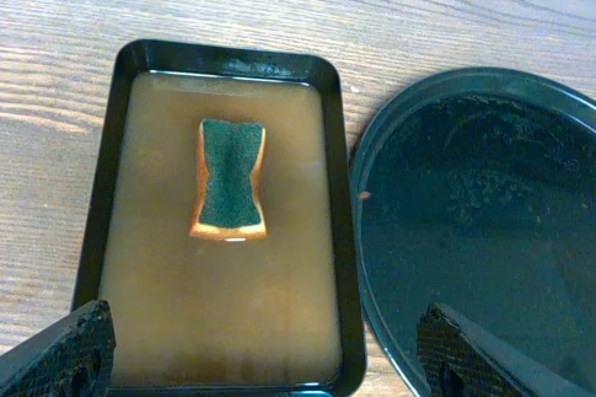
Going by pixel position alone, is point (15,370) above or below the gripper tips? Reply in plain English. In the image, point (15,370) is below the gripper tips.
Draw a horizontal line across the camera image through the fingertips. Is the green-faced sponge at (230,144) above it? Yes.
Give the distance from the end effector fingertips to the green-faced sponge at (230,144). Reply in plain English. Something like 22.7 centimetres.
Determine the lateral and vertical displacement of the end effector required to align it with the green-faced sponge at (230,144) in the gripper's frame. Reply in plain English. It's 2.9 centimetres to the left and 3.9 centimetres down in the gripper's frame.
